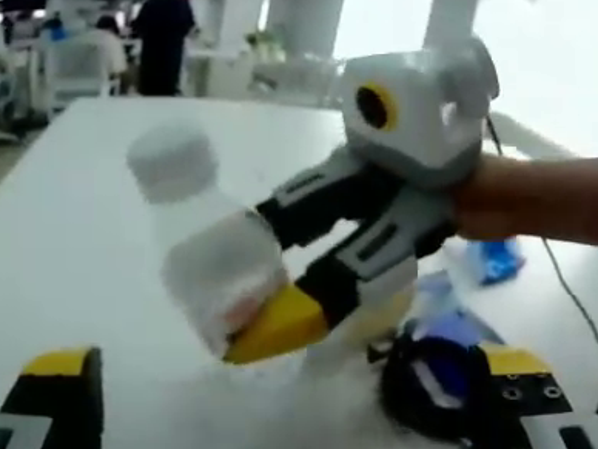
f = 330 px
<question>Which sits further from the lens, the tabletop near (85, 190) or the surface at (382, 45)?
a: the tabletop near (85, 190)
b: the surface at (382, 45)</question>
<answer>b: the surface at (382, 45)</answer>
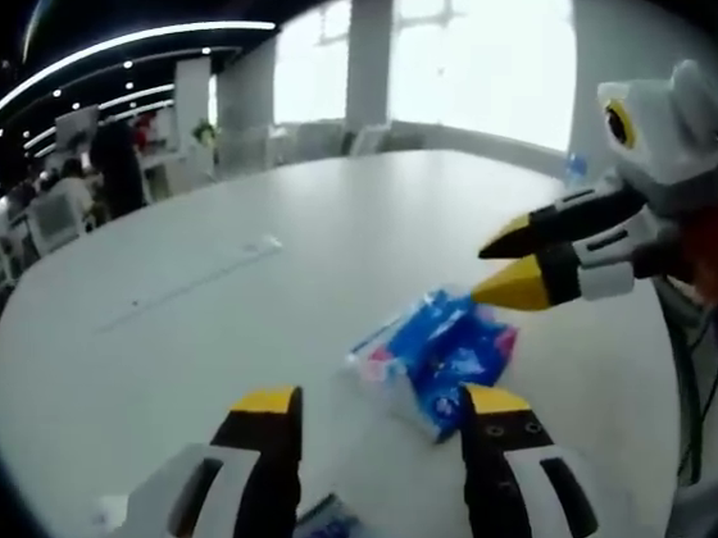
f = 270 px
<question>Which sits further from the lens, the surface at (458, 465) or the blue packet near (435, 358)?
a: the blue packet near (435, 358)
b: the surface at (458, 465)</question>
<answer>a: the blue packet near (435, 358)</answer>
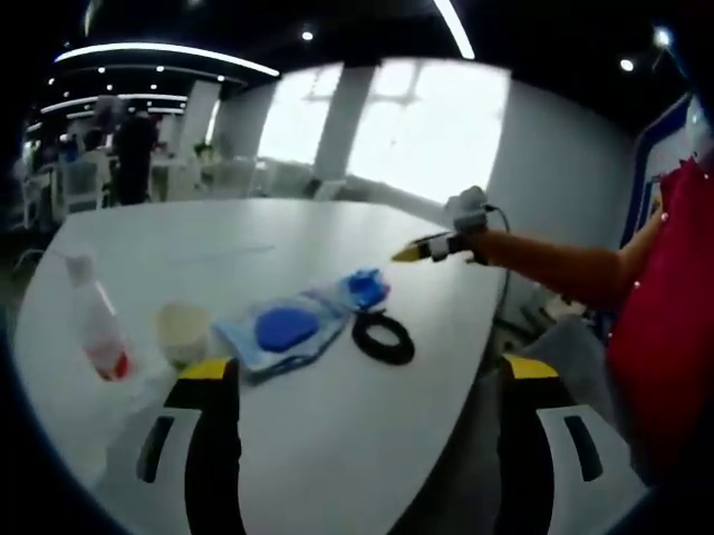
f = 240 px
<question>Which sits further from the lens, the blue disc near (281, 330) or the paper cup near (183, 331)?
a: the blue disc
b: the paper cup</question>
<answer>a: the blue disc</answer>
